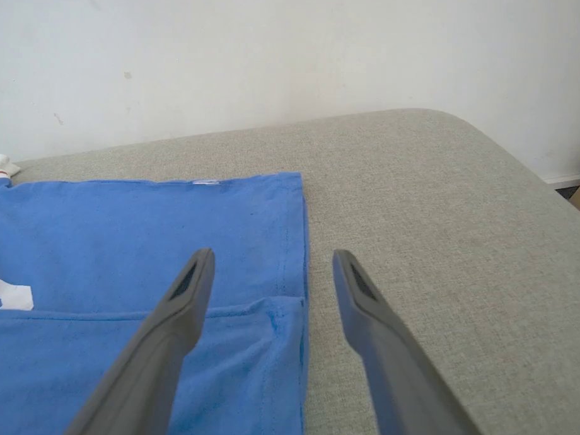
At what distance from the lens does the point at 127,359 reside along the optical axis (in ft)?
0.21

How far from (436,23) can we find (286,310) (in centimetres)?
47.3

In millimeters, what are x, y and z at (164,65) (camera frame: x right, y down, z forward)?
(-175, -213, 423)

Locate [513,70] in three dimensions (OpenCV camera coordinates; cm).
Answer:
(36.7, -24.2, 51.6)

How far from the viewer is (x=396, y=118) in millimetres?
402

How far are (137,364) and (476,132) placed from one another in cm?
42.2

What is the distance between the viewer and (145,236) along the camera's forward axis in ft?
0.79

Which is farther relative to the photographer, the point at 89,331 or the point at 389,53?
the point at 389,53

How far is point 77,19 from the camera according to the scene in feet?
1.20

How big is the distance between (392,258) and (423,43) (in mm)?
394

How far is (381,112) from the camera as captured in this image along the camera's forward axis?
0.43m

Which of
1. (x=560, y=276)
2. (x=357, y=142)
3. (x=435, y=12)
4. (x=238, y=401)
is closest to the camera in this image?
(x=238, y=401)

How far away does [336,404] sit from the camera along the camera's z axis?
0.523ft

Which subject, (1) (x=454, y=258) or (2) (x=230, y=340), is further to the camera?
(1) (x=454, y=258)

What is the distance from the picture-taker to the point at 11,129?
445 millimetres

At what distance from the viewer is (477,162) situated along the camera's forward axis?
12.55 inches

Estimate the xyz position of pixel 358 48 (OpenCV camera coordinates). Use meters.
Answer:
(0.099, -0.246, 0.454)

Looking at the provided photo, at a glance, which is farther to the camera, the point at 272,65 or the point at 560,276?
the point at 272,65

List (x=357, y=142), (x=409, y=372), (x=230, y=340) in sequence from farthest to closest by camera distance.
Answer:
(x=357, y=142)
(x=230, y=340)
(x=409, y=372)

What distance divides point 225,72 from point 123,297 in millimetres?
360

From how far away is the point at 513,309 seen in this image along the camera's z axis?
0.20m

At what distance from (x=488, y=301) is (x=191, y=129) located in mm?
457

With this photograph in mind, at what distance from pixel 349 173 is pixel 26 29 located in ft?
1.44
